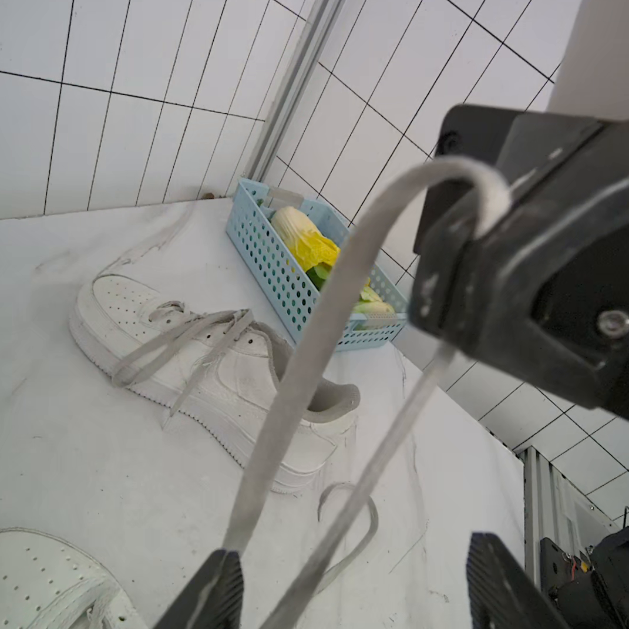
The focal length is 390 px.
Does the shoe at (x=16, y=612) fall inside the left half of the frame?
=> yes
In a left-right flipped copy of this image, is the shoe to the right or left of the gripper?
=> right
